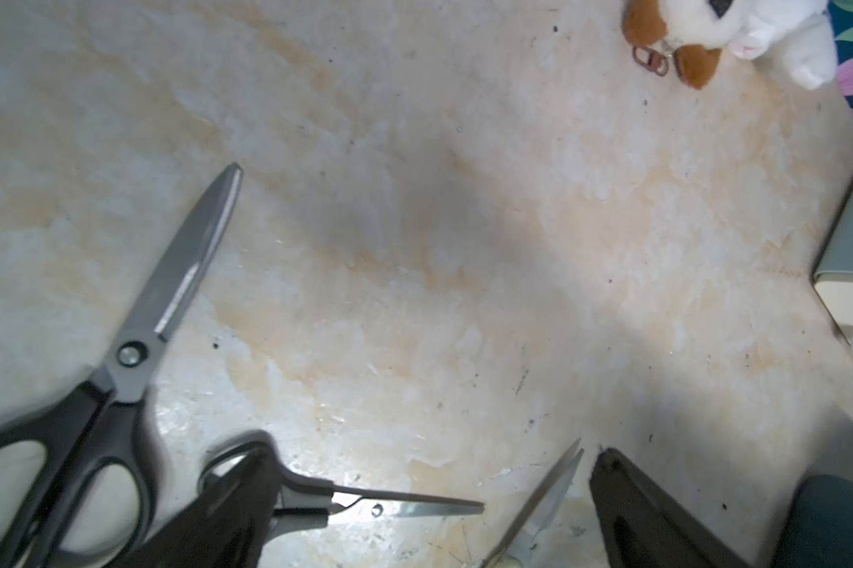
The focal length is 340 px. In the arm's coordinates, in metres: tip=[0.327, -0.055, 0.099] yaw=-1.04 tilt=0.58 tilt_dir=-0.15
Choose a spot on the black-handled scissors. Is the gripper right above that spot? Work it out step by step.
Black-handled scissors: pixel (90, 432)
Going straight down, the gripper lands at: (381, 372)
Offset right in the image: about -0.114 m
Offset up in the image: about -0.008 m
Image right, in the arm's axes = (cos(yaw), sin(yaw)) = (cos(-1.04), sin(-1.04)) = (0.506, -0.862)
Image up, in the arm's axes = (-sin(yaw), cos(yaw)) = (0.862, 0.506)
Move = offset right * image right + offset up * image up = -0.114 * (0.506, -0.862) + (-0.008) * (0.862, 0.506) = (-0.065, 0.094) m
Goal = tip + move = (0.327, -0.055) + (-0.065, 0.094) = (0.262, 0.039) m
Distance to move = sqrt((-0.065)^2 + 0.094^2) = 0.114 m
Lined up (within 0.02 m)? 0.114 >= 0.02, so no
